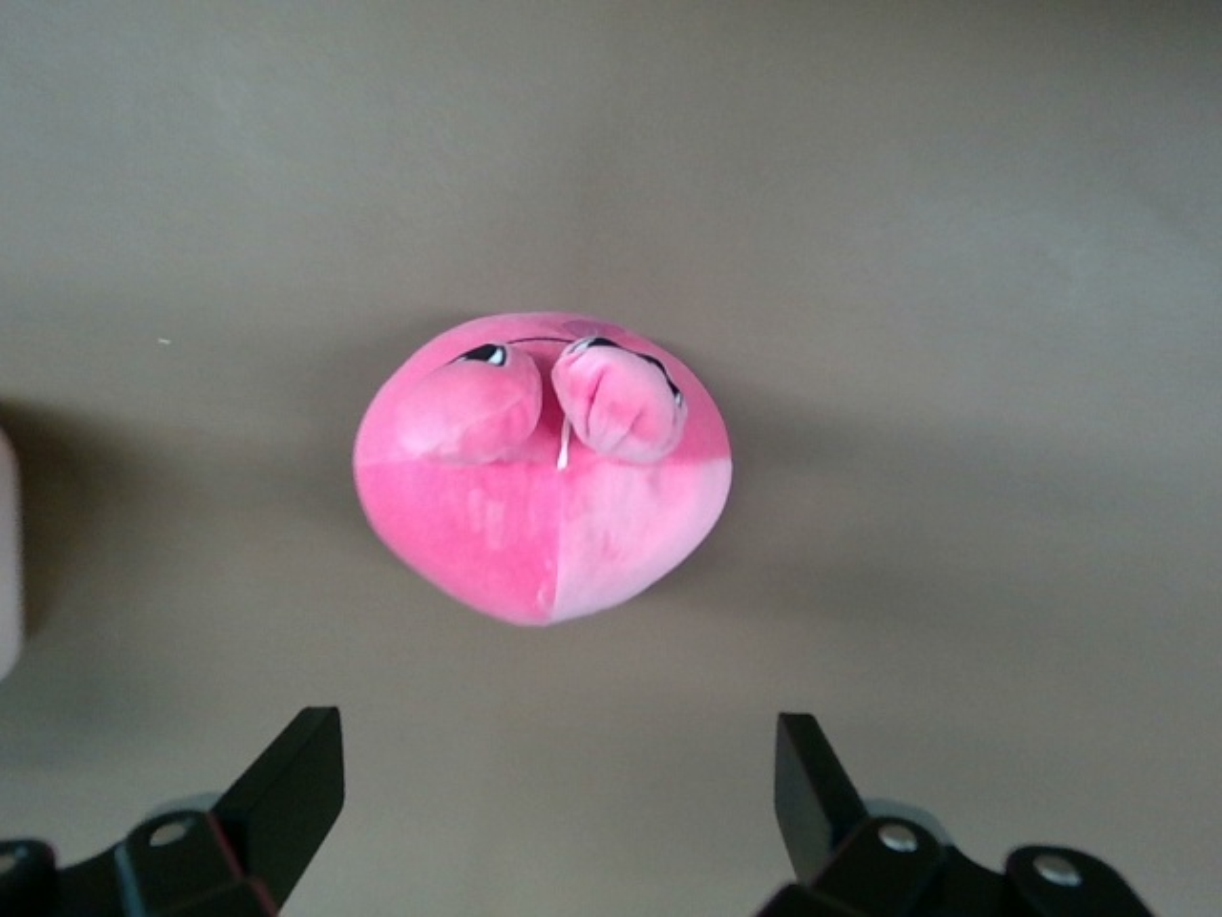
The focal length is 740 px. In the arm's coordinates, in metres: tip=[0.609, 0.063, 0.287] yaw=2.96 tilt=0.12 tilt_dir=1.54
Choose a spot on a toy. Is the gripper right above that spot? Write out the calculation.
Toy: pixel (543, 488)
Going straight down, the gripper lands at: (580, 514)
Gap right in the picture ≈ -0.015 m
Gap up in the picture ≈ 0.012 m
Picture right, in the arm's axes = (cos(yaw), sin(yaw)) = (cos(2.96), sin(2.96)) = (-0.984, 0.181)
Picture up, in the arm's axes = (-sin(yaw), cos(yaw)) = (-0.181, -0.984)
Move = gap right × picture right + gap up × picture up = -0.015 × (-0.984, 0.181) + 0.012 × (-0.181, -0.984) = (0.013, -0.015) m
Goal = tip + move = (0.609, 0.063) + (0.013, -0.015) = (0.622, 0.048) m
Length of the move = √(0.013² + (-0.015)²) = 0.01985 m
Lined up (within 0.02 m)? 0.01985 < 0.02, so yes
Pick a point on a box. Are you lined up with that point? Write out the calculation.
Box: pixel (8, 554)
Going straight down, the gripper lands at: (580, 514)
Gap right in the picture ≈ -0.341 m
Gap up in the picture ≈ -0.054 m
Picture right, in the arm's axes = (cos(yaw), sin(yaw)) = (cos(2.96), sin(2.96)) = (-0.984, 0.181)
Picture up, in the arm's axes = (-sin(yaw), cos(yaw)) = (-0.181, -0.984)
Move = gap right × picture right + gap up × picture up = -0.341 × (-0.984, 0.181) + (-0.054) × (-0.181, -0.984) = (0.345, -0.009) m
Goal = tip + move = (0.609, 0.063) + (0.345, -0.009) = (0.954, 0.054) m
Length of the move = √(0.345² + (-0.009)²) = 0.345 m
Lined up (within 0.02 m)? 0.345 ≥ 0.02, so no
